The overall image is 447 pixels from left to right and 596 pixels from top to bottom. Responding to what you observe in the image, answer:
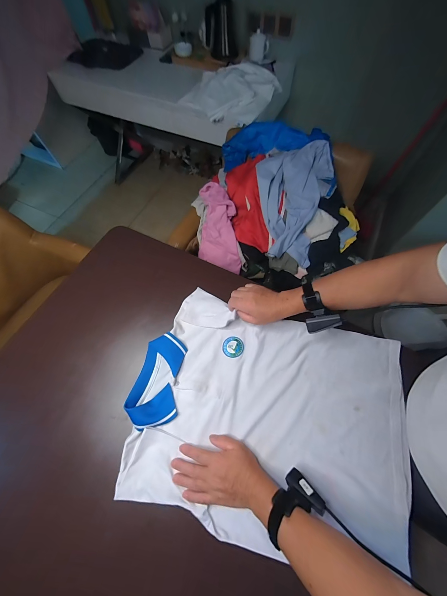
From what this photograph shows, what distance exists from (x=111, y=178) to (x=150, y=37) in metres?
1.020

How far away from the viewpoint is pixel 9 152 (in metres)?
1.716

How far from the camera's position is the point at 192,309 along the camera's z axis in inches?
24.02

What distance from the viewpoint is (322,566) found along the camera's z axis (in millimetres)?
304

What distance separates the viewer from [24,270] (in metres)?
0.947

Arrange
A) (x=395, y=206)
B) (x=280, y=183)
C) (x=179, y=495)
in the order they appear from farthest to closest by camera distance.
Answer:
(x=395, y=206) → (x=280, y=183) → (x=179, y=495)

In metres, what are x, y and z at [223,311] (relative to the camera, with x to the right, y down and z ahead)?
(0.000, 0.033, 0.598)

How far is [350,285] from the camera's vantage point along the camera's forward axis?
428 millimetres

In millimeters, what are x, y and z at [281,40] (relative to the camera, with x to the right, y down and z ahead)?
(295, -1309, 1108)

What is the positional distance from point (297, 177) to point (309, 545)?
0.913m

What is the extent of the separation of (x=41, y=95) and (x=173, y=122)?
1121 millimetres

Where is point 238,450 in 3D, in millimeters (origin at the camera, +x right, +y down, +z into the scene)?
(30, 302, 460)

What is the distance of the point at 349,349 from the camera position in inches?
21.96

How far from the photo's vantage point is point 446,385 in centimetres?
29.6

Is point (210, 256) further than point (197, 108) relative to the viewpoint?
No

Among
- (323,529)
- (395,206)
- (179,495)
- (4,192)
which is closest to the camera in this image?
(323,529)

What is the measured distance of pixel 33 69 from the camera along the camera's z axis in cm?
136.1

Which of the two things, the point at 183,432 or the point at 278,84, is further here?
the point at 278,84

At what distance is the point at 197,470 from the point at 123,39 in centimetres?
216.3

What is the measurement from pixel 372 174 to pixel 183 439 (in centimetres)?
177.4

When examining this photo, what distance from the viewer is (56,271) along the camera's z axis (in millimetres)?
1039

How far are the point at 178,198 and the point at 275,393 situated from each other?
6.202 ft

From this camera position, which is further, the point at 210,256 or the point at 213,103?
the point at 213,103
